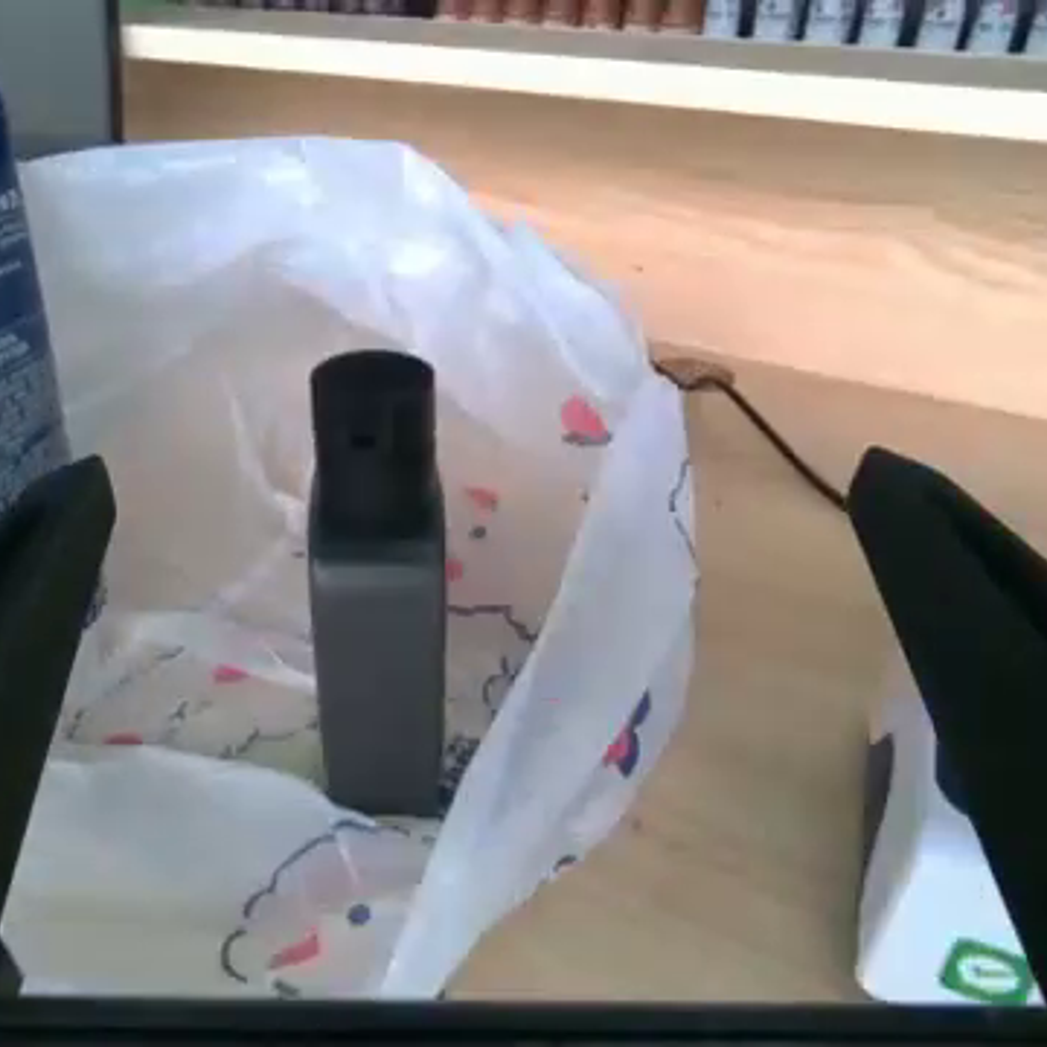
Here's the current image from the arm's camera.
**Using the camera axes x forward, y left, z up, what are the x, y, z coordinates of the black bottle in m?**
(0.254, 0.011, -0.002)

